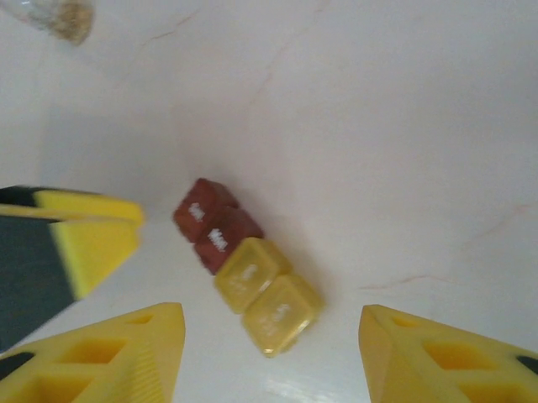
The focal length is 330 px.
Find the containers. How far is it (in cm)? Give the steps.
Pixel: (239, 260)
Opposite edges: (221, 294), (277, 247)
Apparent span = √((277 − 221)² + (294 − 247)²) = 73 px
Actual span ≈ 4.3 cm
Distance from the camera = focal length × actual span ÷ apparent span = 330 × 4.3 ÷ 73 = 19.4 cm
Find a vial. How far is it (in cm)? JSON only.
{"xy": [59, 15], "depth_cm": 34.5}
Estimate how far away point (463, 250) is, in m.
0.155
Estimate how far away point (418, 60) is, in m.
0.177
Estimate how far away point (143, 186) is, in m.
0.287
